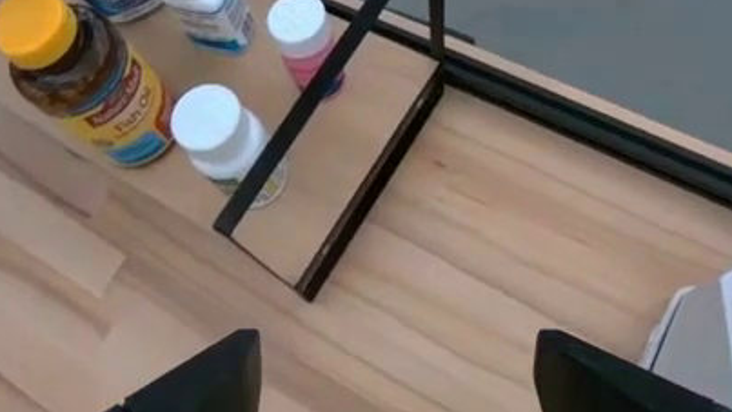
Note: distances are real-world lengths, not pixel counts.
Input: Any idea how far pixel [562, 0] is from pixel [304, 58]? Roughly is fine.
Output: around 128 cm
Input: Is pixel [562, 0] at a shallower depth than pixel [253, 343]?
Output: no
Input: What is the distance between the camera and pixel [304, 58]? Roughly is fine.
Output: around 40 cm
Input: How far is pixel [605, 343] from me, looking through this camera? Roughly is fine.
Output: around 41 cm
Input: Depth ordering question: pixel [707, 138] in front of pixel [502, 316] relative to the camera?
Output: no
Input: How far off is pixel [257, 309] from whoever took this picture? Roughly is fine.
Output: around 45 cm
